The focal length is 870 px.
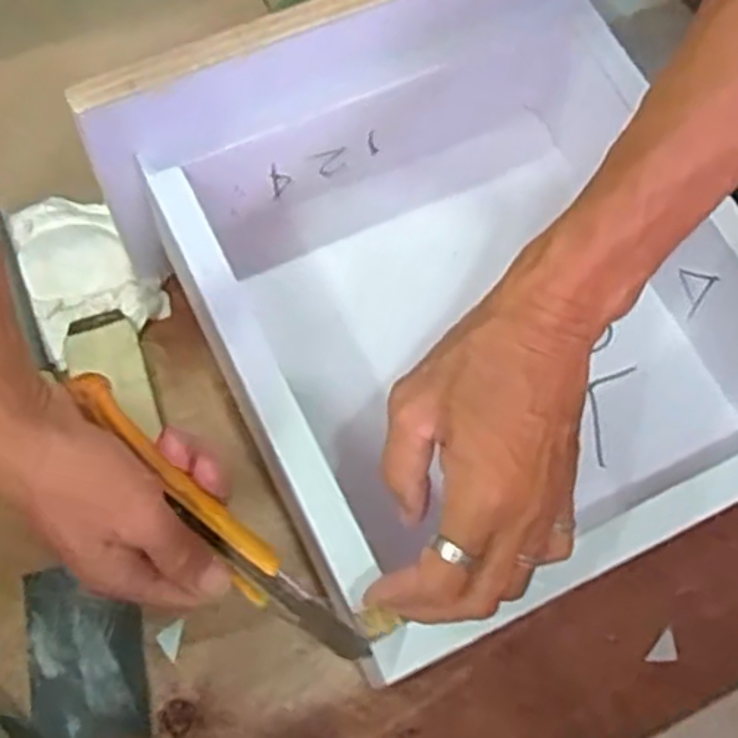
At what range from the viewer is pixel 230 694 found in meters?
0.51

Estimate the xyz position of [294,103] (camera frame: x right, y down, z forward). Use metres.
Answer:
(-0.045, -0.161, 0.530)

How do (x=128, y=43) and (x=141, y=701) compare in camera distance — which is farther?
(x=128, y=43)

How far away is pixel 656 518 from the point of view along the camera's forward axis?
0.45 meters

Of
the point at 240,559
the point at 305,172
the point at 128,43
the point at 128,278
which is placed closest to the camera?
the point at 240,559

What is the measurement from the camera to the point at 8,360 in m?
0.35

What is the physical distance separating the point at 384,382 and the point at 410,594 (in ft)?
0.69

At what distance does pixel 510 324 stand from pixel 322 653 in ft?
0.86

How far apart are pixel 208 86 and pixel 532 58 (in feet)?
0.81

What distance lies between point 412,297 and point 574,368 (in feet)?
0.71

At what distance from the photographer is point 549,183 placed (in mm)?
602

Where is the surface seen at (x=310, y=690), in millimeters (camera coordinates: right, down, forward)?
(-34, 188, 508)

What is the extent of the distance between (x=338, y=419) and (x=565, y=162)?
0.774 feet

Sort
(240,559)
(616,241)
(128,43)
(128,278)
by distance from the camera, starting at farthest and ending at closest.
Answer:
1. (128,43)
2. (128,278)
3. (240,559)
4. (616,241)

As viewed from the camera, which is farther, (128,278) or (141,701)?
(128,278)

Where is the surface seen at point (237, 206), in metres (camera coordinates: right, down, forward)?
(-0.087, -0.107, 0.577)

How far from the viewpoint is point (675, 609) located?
534 mm

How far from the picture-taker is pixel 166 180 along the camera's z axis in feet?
1.64

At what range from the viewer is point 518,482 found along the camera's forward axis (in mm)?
348

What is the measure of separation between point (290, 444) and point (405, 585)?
4.59 inches

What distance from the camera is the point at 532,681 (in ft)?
1.75

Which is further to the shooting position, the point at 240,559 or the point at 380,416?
the point at 380,416

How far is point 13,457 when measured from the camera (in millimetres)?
345
